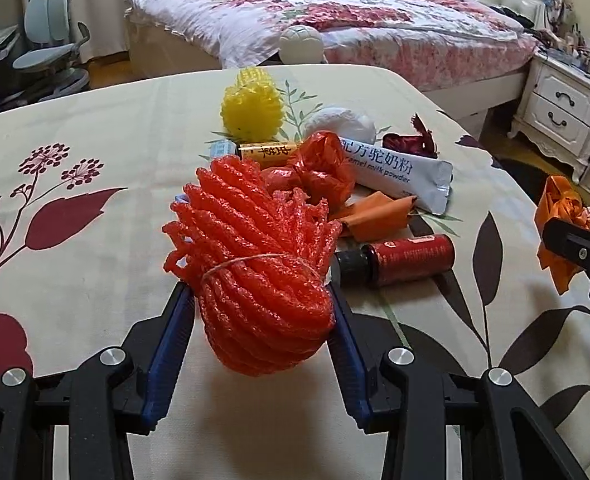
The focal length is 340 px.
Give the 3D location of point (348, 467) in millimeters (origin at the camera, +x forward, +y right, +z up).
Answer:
(123, 25, -98)

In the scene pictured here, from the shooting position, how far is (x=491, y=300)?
0.619ft

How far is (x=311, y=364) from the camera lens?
15.8cm

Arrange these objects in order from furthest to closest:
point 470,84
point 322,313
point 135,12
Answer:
point 135,12 > point 470,84 > point 322,313

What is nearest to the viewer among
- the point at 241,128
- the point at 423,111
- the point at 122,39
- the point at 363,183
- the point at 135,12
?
the point at 363,183

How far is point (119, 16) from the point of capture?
206.8 centimetres

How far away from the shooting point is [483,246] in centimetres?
22.1

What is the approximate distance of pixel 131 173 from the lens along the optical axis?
0.248 metres

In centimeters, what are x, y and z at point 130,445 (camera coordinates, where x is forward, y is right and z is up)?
(11.9, -6.8, -9.2)

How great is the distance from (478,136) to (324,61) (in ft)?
4.190

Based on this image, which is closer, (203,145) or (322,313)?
(322,313)

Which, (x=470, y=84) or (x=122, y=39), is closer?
(x=470, y=84)

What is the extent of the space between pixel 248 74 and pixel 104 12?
2.760 metres

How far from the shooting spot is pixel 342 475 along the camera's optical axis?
4.75 inches

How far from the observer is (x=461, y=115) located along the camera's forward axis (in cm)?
125.1

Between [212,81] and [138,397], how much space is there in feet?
1.325

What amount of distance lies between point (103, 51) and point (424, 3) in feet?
8.001

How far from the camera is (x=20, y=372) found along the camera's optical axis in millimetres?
58

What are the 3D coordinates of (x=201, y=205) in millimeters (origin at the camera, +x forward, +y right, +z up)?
(109, -30, 11)

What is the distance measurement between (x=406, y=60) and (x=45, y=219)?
0.951 meters

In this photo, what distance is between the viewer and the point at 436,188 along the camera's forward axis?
9.45 inches

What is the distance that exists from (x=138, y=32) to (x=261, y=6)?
1.312 meters

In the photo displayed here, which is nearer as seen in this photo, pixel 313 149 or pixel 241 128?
pixel 313 149
